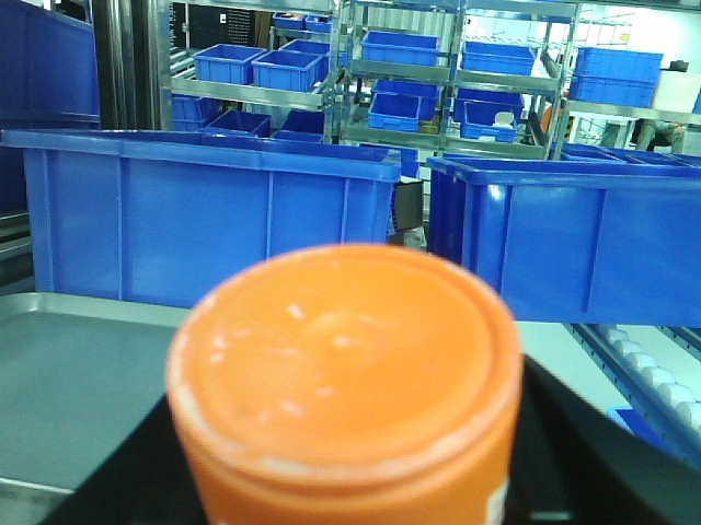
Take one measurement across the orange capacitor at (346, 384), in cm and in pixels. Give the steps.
Real size ~ 4.9 cm
Opposite edges: (167, 384), (520, 384)
Size in pixels = 520 - 167 = 353 px
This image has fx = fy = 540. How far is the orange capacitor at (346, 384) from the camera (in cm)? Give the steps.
Depth = focal length * real size / size in pixels = 540 * 4.9 / 353 = 7.5 cm
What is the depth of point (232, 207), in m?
0.495
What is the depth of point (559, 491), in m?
0.081
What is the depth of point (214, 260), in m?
0.509
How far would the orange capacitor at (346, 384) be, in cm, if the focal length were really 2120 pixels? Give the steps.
Depth = focal length * real size / size in pixels = 2120 * 4.9 / 353 = 29.4 cm
